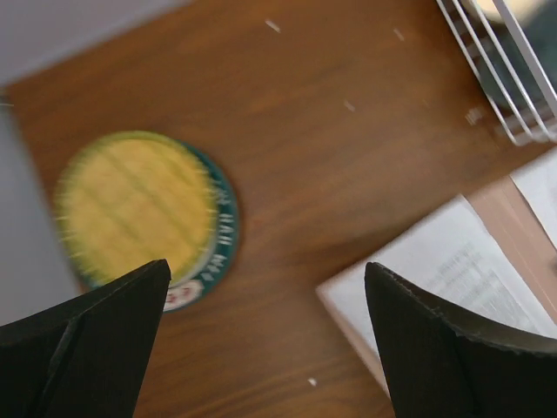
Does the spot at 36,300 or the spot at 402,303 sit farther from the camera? the spot at 36,300
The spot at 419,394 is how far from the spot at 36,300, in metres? 0.415 metres
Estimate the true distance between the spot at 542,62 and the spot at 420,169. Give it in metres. 0.141 metres
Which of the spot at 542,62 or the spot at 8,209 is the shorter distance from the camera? the spot at 542,62
